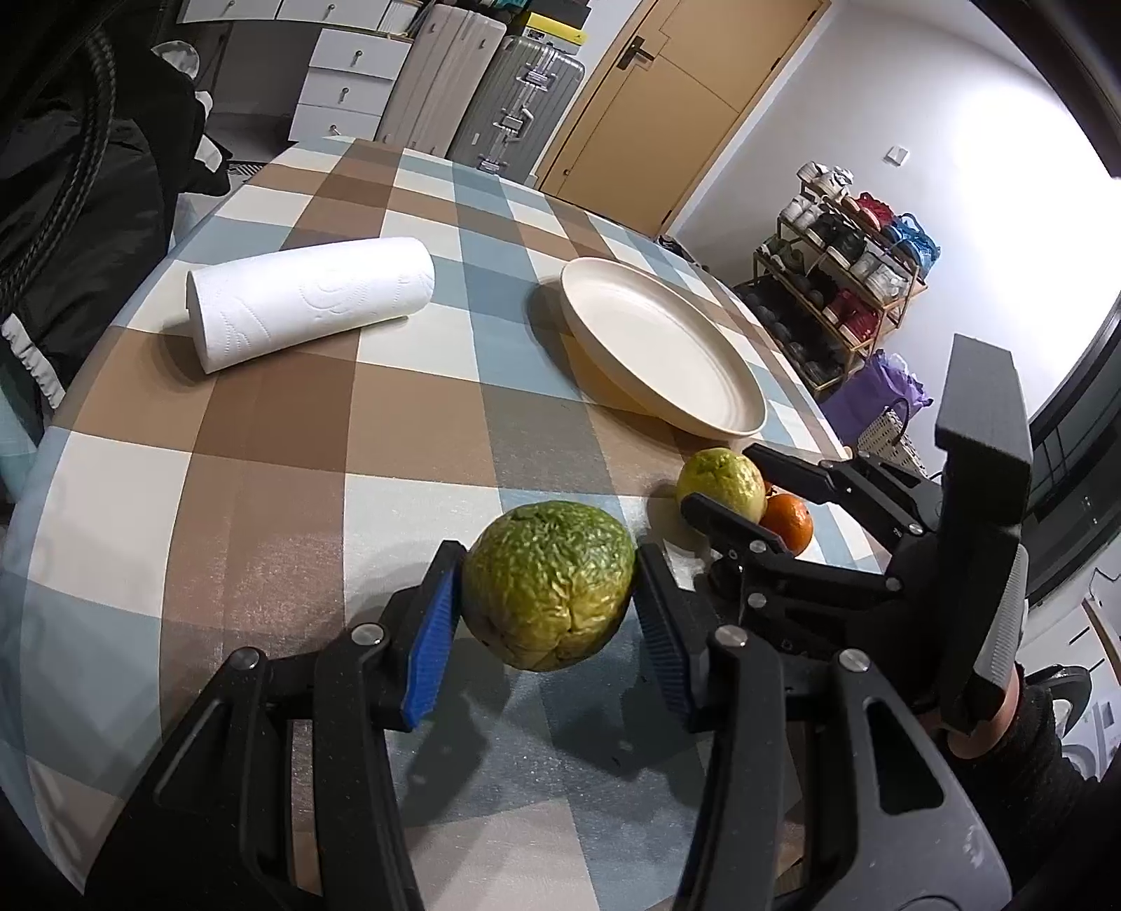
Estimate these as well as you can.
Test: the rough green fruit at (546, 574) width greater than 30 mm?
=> yes
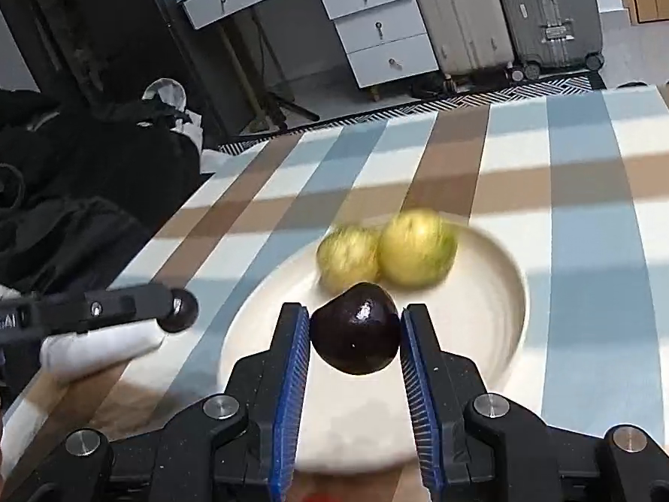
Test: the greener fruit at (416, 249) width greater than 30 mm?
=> yes
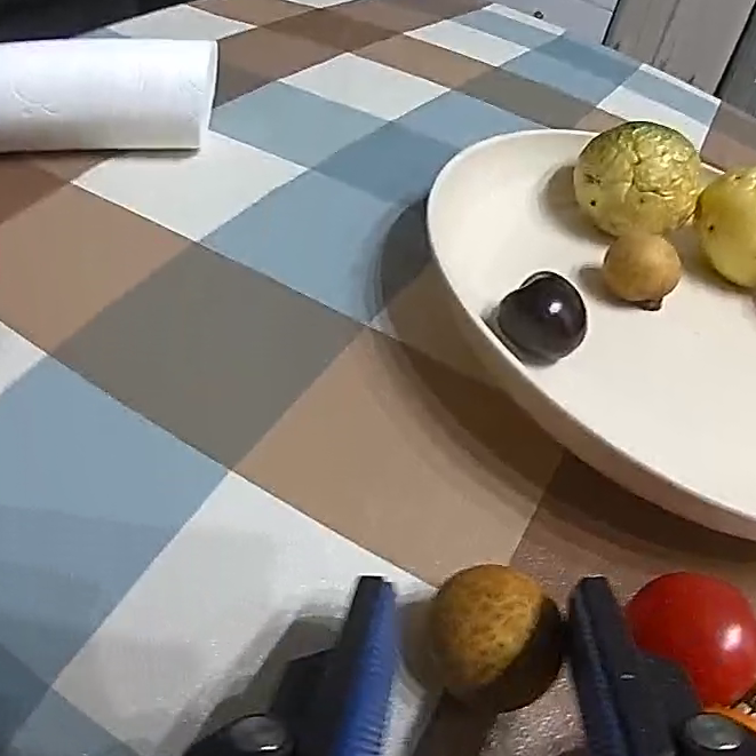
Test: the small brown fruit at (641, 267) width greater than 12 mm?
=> yes
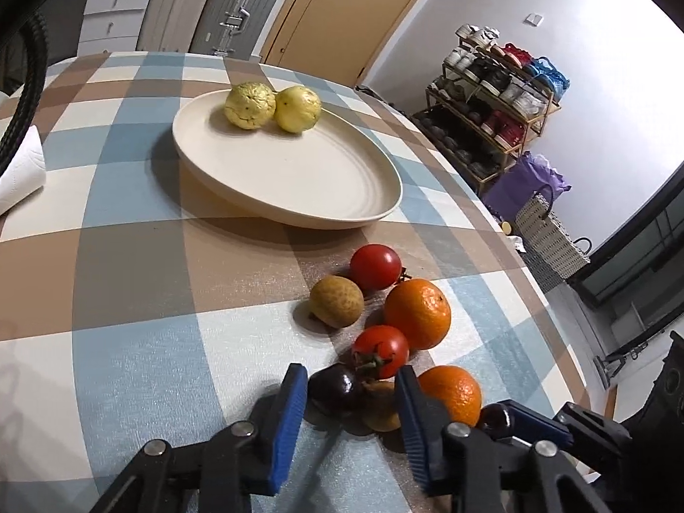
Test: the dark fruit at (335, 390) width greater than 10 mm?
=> yes
